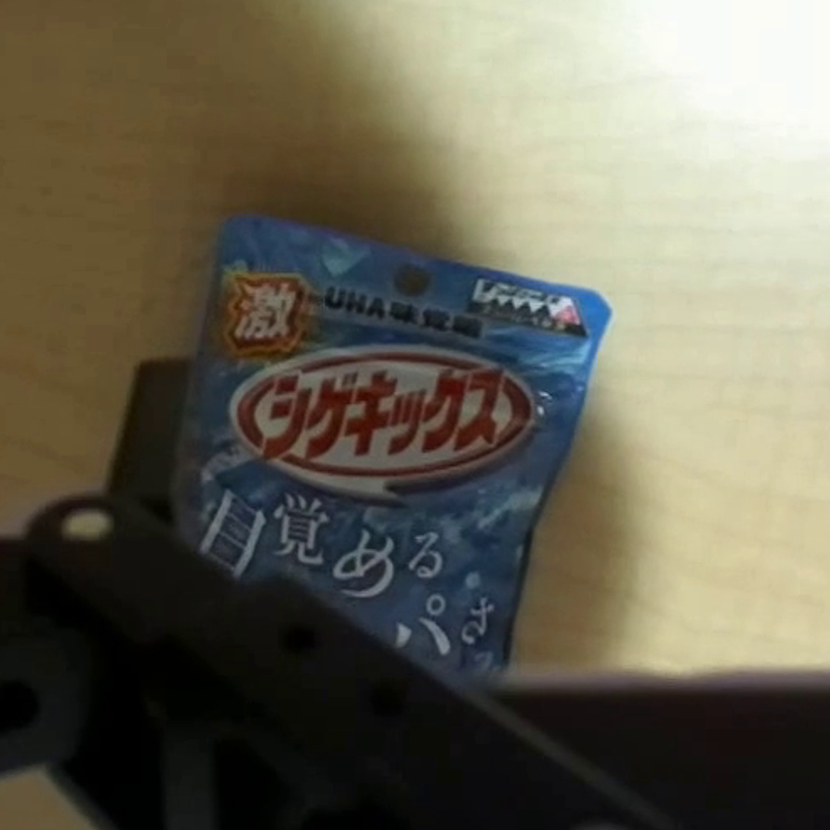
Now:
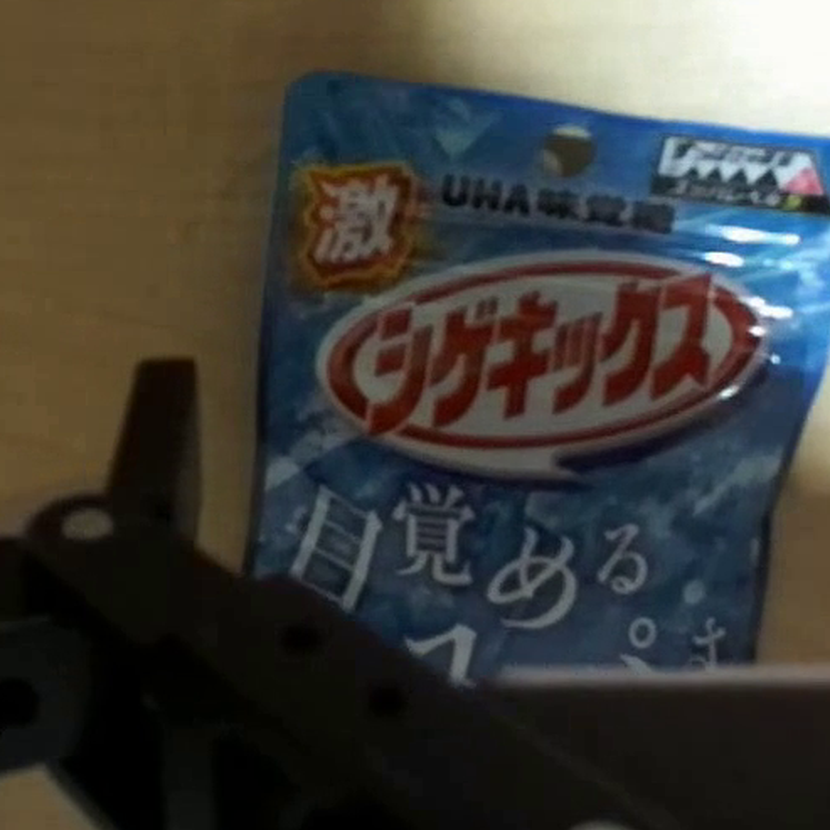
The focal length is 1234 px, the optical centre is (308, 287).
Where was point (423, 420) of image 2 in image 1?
[299, 451]
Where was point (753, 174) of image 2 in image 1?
[534, 306]
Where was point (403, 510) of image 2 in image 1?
[280, 512]
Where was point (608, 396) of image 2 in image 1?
[426, 445]
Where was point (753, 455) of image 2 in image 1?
[521, 491]
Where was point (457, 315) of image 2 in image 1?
[328, 382]
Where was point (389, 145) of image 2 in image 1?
[292, 264]
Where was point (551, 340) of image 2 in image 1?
[391, 405]
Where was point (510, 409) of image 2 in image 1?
[360, 449]
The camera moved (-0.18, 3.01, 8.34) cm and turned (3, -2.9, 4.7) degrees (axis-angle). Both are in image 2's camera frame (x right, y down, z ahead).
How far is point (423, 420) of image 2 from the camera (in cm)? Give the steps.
Same point in image 1: (299, 451)
Lens distortion: small
With the camera's turn undone = (299, 451) rotated by (-3, 2.9, -4.7) degrees = (378, 515)
Shift in y = 515 - 420 = 95 px
Pixels from centre = 515 - 287 = 228 px
Depth = (focal length * move down - pixels from centre * move ahead) / shift = (1234 * 3.01 - 228 * 8.34) / 95 = (3714.34 - 1901.52) / 95 = 1812.82 / 95 = 19.1 cm
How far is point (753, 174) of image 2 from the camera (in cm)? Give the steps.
Same point in image 1: (534, 306)
Lens distortion: small
With the camera's turn undone = (534, 306) rotated by (-3, 2.9, -4.7) degrees = (603, 350)
Shift in y = 350 - 174 = 176 px
Pixels from centre = 350 - 287 = 63 px
Depth = (focal length * move down - pixels from centre * move ahead) / shift = (1234 * 3.01 - 63 * 8.34) / 176 = (3714.34 - 525.42) / 176 = 3188.92 / 176 = 18.1 cm
